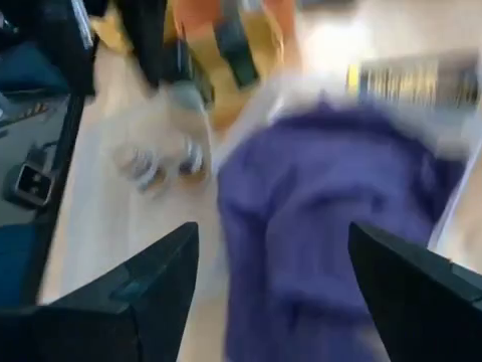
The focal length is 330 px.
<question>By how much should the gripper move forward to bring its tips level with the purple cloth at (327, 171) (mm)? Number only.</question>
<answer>130</answer>
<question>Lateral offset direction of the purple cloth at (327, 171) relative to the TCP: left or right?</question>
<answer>right</answer>
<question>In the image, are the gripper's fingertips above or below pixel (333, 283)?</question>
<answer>above</answer>
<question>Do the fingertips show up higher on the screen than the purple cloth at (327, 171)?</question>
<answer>no</answer>
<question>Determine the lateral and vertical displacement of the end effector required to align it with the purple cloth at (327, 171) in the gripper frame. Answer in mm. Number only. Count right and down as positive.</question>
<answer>52, 22</answer>
